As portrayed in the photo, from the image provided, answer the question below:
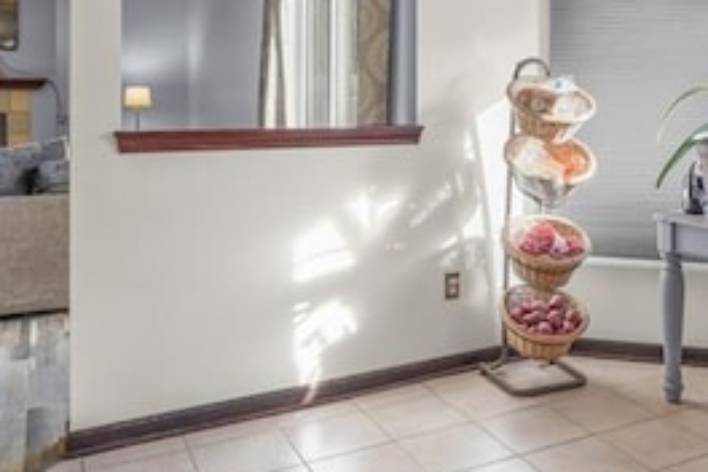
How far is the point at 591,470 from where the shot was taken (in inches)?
94.3

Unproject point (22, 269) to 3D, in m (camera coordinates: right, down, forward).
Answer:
(-1.73, 0.14, 4.58)

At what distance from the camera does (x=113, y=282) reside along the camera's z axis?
2.81 m

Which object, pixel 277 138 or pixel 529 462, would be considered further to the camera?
pixel 277 138

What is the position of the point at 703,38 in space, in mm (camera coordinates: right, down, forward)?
(1472, -822, 2974)

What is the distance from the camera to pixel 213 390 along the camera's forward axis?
299 centimetres

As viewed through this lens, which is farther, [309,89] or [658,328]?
[309,89]

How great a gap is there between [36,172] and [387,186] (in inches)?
92.9

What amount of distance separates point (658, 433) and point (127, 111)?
6.61 metres

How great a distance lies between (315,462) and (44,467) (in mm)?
851

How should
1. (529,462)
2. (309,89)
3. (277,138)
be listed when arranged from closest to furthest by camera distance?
1. (529,462)
2. (277,138)
3. (309,89)

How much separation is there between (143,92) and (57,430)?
204 inches

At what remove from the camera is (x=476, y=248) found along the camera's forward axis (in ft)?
11.0

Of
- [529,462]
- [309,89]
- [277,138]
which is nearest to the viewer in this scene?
[529,462]

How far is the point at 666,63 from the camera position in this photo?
307cm

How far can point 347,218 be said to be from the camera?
10.2ft

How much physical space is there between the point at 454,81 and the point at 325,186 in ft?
2.33

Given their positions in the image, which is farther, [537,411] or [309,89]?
[309,89]

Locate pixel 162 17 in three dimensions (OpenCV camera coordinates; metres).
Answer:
(-1.95, -2.32, 8.30)

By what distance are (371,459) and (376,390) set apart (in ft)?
1.99

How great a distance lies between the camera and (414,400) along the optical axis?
121 inches

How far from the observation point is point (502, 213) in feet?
11.0

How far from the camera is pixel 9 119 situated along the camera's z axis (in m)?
7.51
